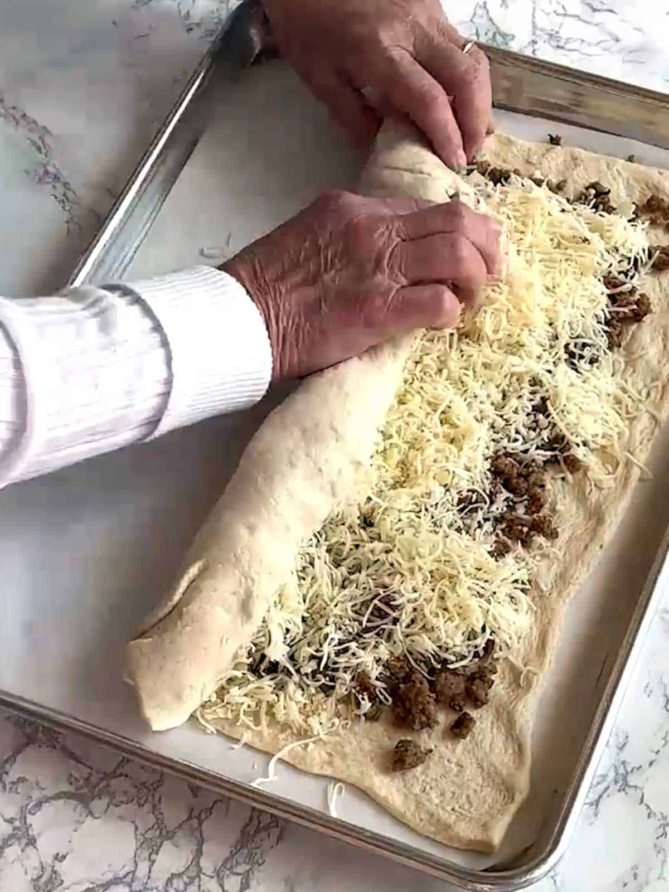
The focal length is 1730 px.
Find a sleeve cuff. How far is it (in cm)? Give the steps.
Location: (208, 343)
Edges: (192, 270), (224, 411)
Span in the image = √((224 − 192)² + (411 − 270)²) = 145 px
Physical span ≈ 8.0 cm
Depth = focal length × physical span ÷ span in the image = 1730 × 8.0 ÷ 145 = 95.4 cm
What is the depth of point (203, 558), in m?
0.94
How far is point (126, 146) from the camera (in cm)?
117.8
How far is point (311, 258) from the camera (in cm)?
99.5
